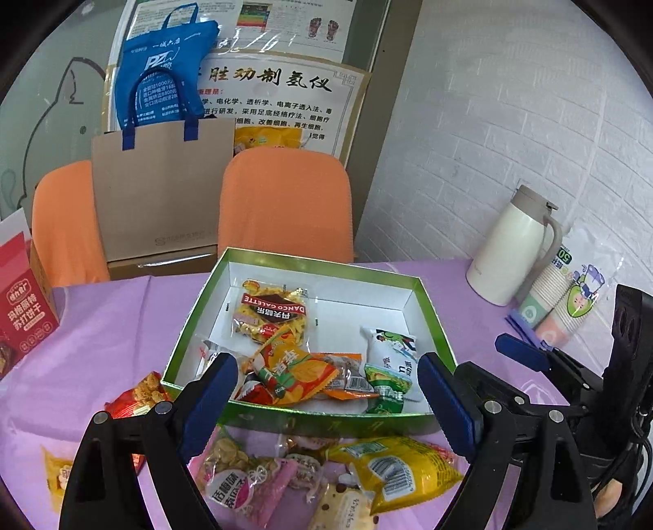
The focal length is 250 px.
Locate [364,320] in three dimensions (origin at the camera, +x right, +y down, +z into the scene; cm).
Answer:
(5.3, 4.9, 36.1)

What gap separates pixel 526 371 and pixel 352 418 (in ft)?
1.218

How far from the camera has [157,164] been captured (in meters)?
0.481

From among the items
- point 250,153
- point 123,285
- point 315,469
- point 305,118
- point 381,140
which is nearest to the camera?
point 315,469

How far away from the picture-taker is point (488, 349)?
0.358 metres

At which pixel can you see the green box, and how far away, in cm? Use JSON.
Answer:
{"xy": [433, 314], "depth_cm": 29.9}

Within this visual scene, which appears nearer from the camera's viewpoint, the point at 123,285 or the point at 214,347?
the point at 214,347

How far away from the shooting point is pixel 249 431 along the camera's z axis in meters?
0.207

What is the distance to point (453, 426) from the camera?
2.77 inches

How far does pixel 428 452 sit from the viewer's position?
164 mm

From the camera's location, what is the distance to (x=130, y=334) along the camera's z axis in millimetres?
247

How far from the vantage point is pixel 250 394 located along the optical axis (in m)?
0.192

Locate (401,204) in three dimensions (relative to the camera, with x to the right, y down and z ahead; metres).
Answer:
(0.271, -0.305, 0.867)

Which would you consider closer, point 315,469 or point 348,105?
point 315,469

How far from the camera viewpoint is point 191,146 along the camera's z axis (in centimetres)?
50.5

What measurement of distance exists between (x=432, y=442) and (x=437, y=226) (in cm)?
65.7

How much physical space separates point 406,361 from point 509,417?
221mm

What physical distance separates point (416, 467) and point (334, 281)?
0.849 feet
